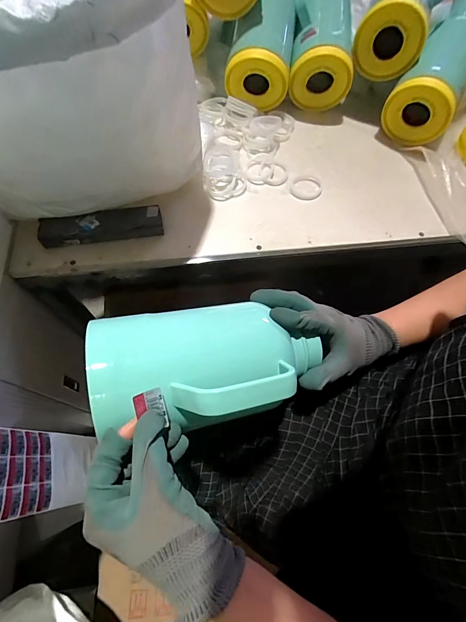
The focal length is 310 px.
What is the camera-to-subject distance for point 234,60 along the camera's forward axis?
0.726 meters

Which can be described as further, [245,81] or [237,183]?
[245,81]

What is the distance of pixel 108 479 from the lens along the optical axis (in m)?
0.240

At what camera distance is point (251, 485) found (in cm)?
47.7

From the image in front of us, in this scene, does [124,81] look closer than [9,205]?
Yes

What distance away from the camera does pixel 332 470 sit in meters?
0.416

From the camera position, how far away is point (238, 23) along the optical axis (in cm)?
75.6

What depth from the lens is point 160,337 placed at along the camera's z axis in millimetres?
340

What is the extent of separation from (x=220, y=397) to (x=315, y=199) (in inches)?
20.84

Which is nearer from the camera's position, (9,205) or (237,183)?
(9,205)

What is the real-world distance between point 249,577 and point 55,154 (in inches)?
19.09

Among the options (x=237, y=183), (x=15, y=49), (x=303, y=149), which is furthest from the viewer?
(x=303, y=149)

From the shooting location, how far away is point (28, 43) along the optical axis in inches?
10.19

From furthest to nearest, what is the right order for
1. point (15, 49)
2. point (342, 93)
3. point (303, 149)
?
point (342, 93)
point (303, 149)
point (15, 49)

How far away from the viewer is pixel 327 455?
42.7 centimetres

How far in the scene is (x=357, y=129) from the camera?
79.2cm

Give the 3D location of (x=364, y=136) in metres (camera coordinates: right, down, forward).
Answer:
(0.327, -0.434, 0.776)

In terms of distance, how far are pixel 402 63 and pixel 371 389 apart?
77.0cm

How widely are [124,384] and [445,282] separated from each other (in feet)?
1.478

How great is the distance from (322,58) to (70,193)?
2.170 feet

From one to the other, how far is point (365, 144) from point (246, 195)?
13.91 inches

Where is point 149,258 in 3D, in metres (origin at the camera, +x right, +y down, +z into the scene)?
(-0.145, -0.091, 0.544)

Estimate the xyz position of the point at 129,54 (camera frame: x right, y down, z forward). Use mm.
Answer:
(-106, -264, 321)
